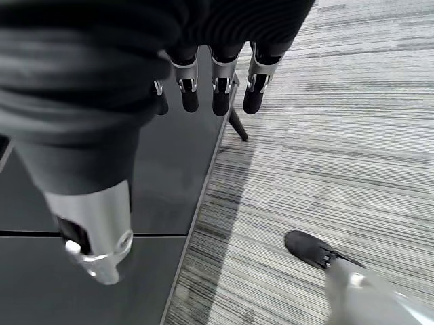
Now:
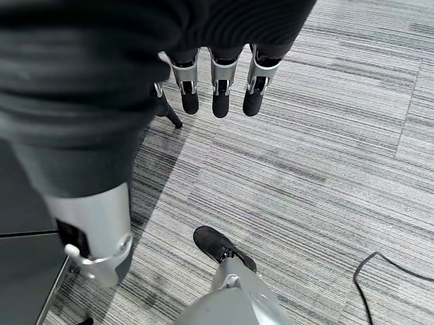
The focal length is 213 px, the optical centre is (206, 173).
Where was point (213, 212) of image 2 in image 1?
[300, 216]
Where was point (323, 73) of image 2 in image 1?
[390, 56]
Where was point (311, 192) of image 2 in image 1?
[414, 177]
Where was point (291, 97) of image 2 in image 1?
[361, 86]
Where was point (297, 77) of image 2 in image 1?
[362, 66]
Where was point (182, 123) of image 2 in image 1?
[248, 135]
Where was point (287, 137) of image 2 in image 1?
[368, 125]
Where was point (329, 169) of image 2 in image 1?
[429, 149]
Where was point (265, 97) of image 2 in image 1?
[331, 93]
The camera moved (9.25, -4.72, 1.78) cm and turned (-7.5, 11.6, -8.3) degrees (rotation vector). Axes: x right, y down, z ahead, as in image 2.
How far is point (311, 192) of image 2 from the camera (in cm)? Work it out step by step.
In image 1: (414, 177)
Lens distortion: small
Without the rotation = (414, 177) rotated by (7.5, -11.6, 8.3) degrees = (342, 173)
Shift in x = 342 - 311 = 31 px
Pixels from centre = 342 - 206 = 136 px
Depth = (focal length * move right - pixels from centre * move ahead) / shift = (213 * 9.25 - 136 * 1.78) / 31 = (1970.25 - 242.08) / 31 = 1728.17 / 31 = 55.7 cm
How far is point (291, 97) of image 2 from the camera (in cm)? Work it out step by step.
In image 1: (361, 86)
Lens distortion: small
Without the rotation = (361, 86) rotated by (7.5, -11.6, 8.3) degrees = (320, 84)
Shift in x = 320 - 291 = 29 px
Pixels from centre = 320 - 206 = 114 px
Depth = (focal length * move right - pixels from centre * move ahead) / shift = (213 * 9.25 - 114 * 1.78) / 29 = (1970.25 - 202.92) / 29 = 1767.33 / 29 = 60.9 cm
